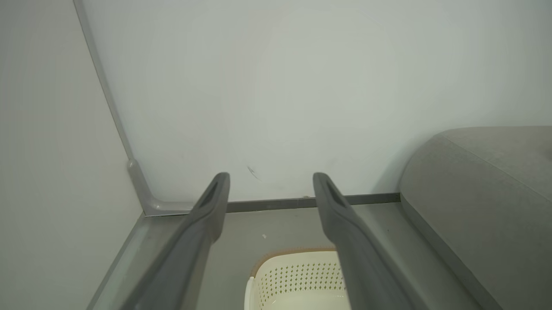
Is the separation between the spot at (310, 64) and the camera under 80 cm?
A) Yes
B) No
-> A)
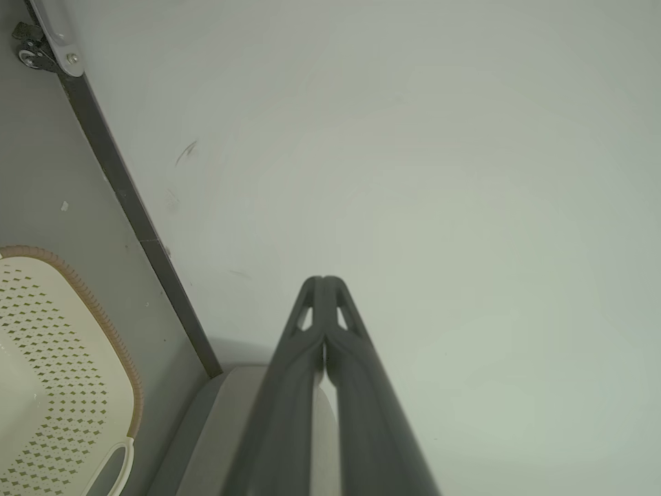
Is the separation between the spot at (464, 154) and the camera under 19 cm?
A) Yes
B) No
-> B)
